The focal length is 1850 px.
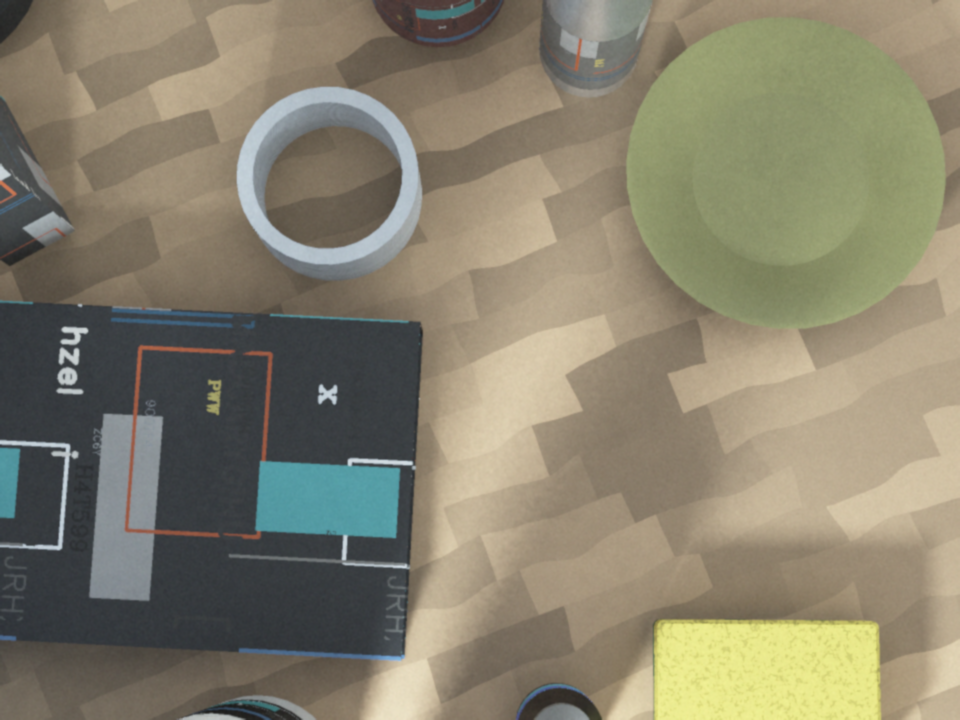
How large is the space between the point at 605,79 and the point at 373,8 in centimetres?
13.6

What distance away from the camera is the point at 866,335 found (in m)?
0.969

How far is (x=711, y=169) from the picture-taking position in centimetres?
97.7

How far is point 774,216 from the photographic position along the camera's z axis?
97.4 cm

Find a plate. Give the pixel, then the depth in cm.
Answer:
[785, 173], 97.7 cm

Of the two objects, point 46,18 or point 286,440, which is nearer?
point 286,440

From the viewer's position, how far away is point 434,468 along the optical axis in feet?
3.158

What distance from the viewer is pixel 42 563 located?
0.925 m

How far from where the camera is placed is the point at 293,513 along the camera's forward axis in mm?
927

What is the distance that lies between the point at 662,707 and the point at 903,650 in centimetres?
13.3

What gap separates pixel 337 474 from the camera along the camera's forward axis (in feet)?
3.048

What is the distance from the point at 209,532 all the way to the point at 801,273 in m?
0.334

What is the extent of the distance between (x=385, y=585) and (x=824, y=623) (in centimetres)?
22.0

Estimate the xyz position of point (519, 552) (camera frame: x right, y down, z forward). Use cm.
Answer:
(2.0, 10.0, 95.6)

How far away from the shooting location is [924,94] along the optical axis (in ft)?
3.234

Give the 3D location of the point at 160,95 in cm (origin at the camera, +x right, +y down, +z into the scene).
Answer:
(-17.1, -14.2, 99.0)
